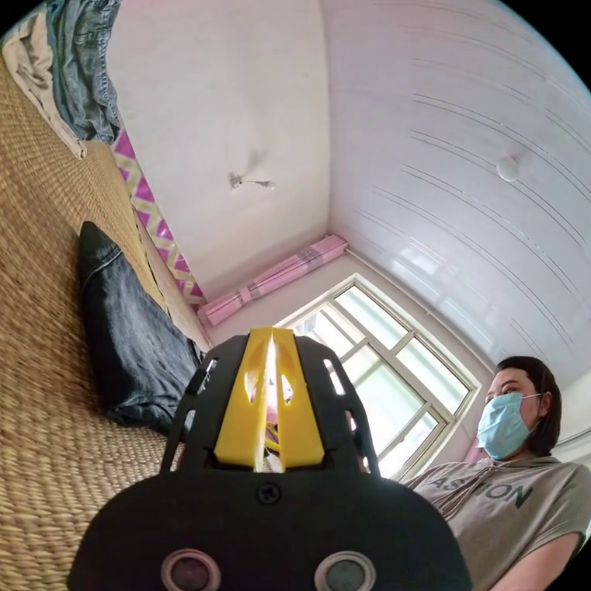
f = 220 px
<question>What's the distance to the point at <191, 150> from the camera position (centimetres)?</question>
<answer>149.4 centimetres</answer>
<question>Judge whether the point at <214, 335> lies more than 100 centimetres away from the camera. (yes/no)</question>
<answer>yes</answer>
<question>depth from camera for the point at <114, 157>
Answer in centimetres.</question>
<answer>109.2 centimetres</answer>
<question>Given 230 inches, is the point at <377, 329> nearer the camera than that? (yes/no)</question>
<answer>yes</answer>
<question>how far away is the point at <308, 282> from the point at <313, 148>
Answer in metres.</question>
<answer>1.616 metres</answer>
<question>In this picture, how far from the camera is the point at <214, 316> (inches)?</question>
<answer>91.7 inches</answer>
